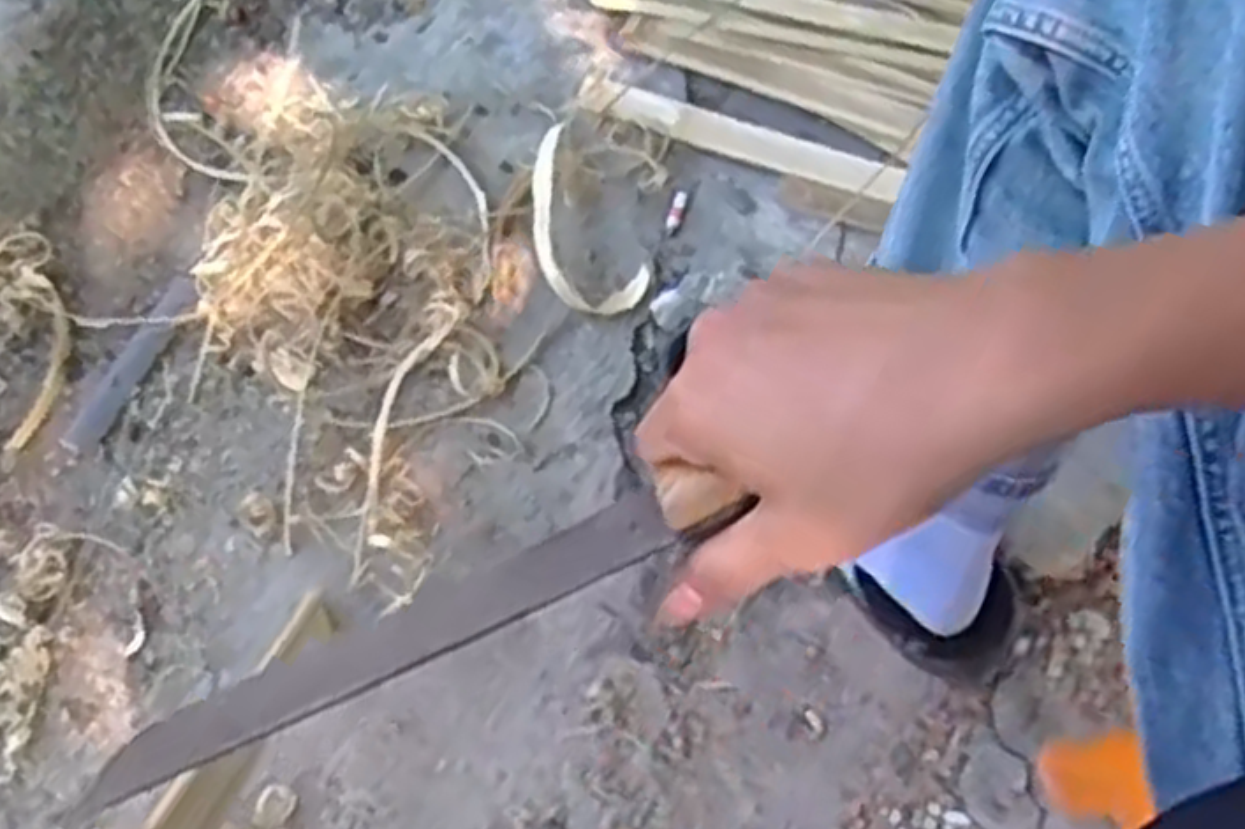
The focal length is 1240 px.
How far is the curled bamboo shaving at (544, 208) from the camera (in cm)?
91.9
